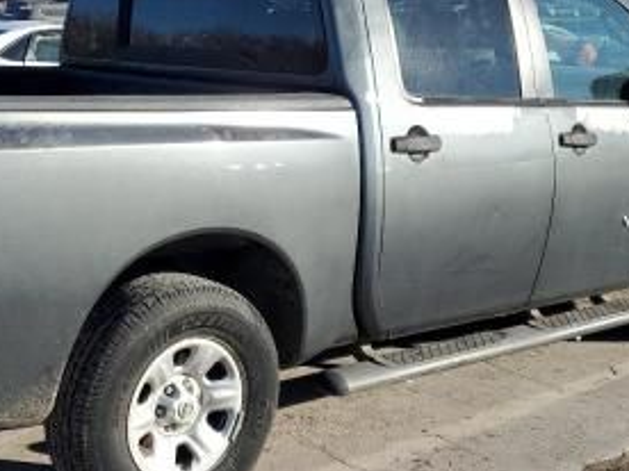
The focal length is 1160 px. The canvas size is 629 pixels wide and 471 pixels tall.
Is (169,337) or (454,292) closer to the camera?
(169,337)

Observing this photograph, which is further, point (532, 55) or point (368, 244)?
point (532, 55)

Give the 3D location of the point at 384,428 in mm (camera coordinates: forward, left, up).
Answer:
(4985, -294, -829)

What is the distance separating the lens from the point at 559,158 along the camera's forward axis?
196 inches

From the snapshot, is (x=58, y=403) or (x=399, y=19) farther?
(x=399, y=19)

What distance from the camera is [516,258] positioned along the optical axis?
486cm

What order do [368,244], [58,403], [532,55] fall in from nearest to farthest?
1. [58,403]
2. [368,244]
3. [532,55]

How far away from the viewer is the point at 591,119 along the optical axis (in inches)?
204

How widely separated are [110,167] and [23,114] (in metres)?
0.32

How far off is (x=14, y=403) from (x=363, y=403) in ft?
7.26

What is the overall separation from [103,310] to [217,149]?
2.10 feet

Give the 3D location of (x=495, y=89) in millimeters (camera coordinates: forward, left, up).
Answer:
(4822, -733, 595)

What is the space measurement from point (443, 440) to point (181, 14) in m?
2.13

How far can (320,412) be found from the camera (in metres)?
5.14

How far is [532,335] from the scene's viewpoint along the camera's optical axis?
5.02 metres

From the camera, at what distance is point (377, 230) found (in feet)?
13.9

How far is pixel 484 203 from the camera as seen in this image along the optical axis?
15.2 feet

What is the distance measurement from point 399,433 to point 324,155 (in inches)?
57.5

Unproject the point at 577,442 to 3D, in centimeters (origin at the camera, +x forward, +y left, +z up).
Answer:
(490, -108, -86)

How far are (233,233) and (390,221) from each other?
0.69 metres

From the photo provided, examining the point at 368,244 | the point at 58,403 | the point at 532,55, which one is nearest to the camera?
the point at 58,403

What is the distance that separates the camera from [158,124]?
3600 mm

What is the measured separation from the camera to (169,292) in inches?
144
